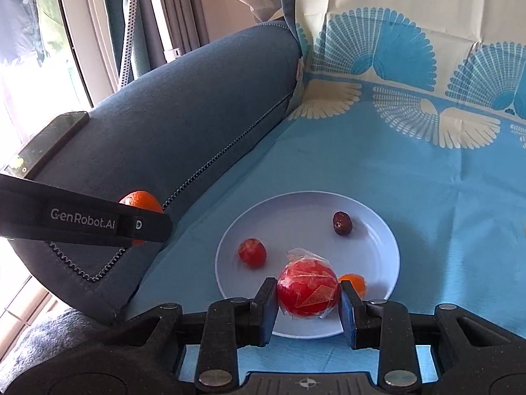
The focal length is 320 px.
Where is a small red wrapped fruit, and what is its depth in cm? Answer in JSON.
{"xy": [252, 252], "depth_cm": 33.7}
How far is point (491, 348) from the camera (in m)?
0.062
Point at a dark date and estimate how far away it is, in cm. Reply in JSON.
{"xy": [342, 223], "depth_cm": 36.6}
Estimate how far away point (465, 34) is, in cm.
48.3
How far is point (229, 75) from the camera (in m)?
0.466
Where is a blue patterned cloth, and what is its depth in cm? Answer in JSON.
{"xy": [459, 192], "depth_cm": 42.0}
